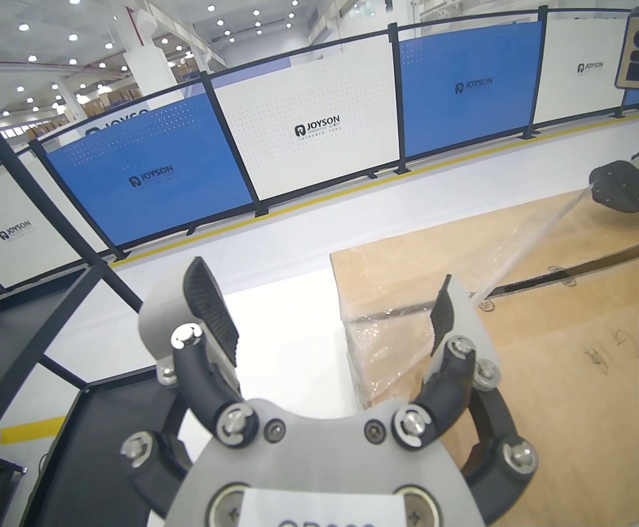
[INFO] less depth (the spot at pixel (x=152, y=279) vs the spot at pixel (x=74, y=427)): spot at pixel (x=74, y=427)
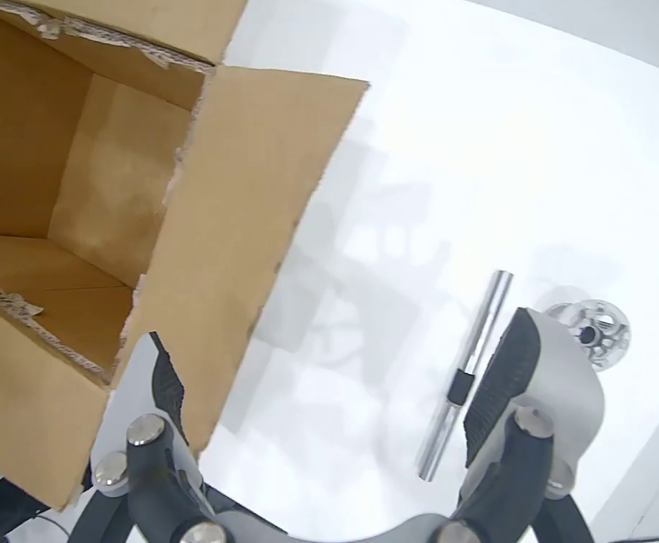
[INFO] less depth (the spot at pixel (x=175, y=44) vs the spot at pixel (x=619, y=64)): spot at pixel (x=175, y=44)
